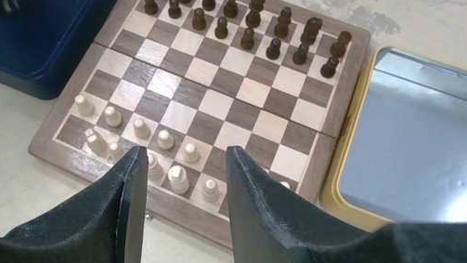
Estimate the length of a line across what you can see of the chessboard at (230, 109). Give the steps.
True size ~ 28.8 cm
Edge pixels: (89, 47), (331, 154)
Apparent size = sqrt((331 - 89)**2 + (154 - 47)**2) = 265 px
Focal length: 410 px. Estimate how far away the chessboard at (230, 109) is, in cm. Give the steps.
Distance = focal length * true size / apparent size = 410 * 28.8 / 265 = 44.6 cm
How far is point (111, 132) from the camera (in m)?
0.422
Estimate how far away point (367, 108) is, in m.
0.452
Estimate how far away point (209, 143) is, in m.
0.415
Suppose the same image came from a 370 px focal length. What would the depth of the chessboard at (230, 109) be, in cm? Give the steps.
Distance = focal length * true size / apparent size = 370 * 28.8 / 265 = 40.2 cm
